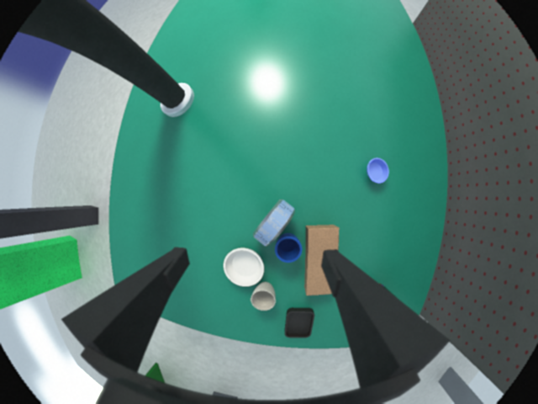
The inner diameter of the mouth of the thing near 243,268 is 76 mm.
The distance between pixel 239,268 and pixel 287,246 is 112 mm.
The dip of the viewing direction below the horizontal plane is 85 degrees.
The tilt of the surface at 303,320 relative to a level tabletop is 0 degrees.
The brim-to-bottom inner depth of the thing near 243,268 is 21 mm.
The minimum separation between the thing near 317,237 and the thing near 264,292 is 61 mm.
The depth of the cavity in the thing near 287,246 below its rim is 48 mm.
